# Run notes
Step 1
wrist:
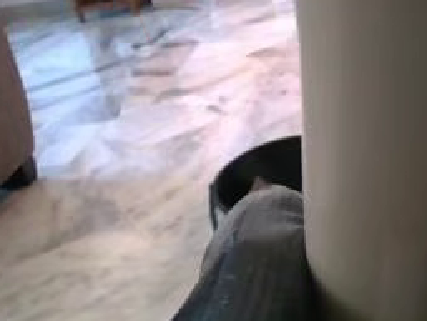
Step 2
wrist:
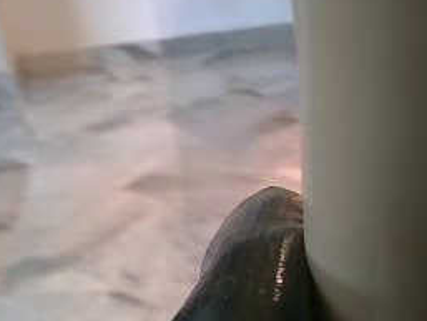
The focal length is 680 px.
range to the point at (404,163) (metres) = 0.059
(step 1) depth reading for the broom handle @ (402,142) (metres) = 0.059
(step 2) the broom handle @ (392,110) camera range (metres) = 0.058
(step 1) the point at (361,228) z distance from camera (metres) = 0.066
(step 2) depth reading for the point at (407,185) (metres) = 0.060
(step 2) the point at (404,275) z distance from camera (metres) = 0.066
